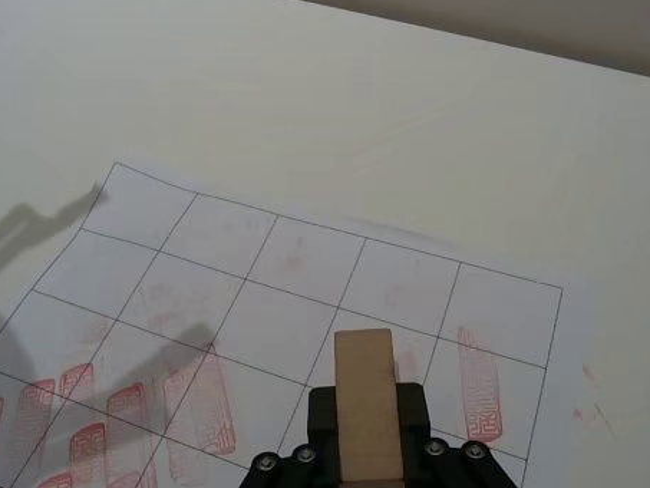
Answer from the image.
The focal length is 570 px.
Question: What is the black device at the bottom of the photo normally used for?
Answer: Gripping and holding objects

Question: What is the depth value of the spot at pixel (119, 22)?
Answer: about 32.7cm

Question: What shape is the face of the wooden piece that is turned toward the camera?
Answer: A rectangle

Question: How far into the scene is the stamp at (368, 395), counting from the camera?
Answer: about 15.8cm

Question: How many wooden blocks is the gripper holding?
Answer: One

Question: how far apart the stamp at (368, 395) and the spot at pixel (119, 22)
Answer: about 27.0cm

